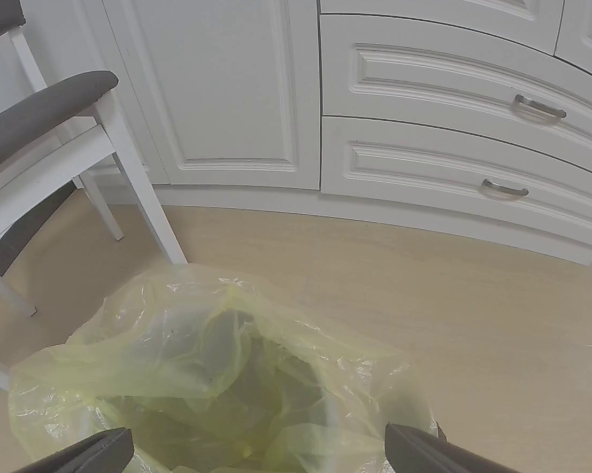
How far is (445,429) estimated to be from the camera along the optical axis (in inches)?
14.04

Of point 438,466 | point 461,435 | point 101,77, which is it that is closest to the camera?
point 438,466

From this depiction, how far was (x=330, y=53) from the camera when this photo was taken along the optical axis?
0.449 m

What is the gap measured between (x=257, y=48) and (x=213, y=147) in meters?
0.246

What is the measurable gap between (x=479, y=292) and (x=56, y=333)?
98.3cm

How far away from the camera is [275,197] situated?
0.707 meters

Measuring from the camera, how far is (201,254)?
0.641 metres

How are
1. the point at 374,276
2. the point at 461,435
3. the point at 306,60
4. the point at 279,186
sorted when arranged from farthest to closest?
the point at 279,186
the point at 374,276
the point at 306,60
the point at 461,435

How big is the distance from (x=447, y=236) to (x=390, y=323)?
305 millimetres

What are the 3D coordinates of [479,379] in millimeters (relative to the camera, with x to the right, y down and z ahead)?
(341, 235, 414)

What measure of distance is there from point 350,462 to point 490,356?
0.459m

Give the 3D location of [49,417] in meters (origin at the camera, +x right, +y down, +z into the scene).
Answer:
(-0.207, 0.145, 0.143)

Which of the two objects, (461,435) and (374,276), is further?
(374,276)

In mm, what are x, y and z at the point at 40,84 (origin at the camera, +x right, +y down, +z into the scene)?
(-483, -338, 388)

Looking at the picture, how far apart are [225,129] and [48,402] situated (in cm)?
57.7

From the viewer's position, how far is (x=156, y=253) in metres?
0.655

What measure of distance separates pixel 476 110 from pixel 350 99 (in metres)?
0.227

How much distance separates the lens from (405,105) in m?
0.485

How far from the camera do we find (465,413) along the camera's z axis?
1.225 ft

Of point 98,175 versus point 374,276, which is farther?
point 98,175

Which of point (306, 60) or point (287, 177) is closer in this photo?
point (306, 60)

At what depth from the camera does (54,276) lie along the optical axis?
0.615 m

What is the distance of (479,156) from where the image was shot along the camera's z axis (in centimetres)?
50.9
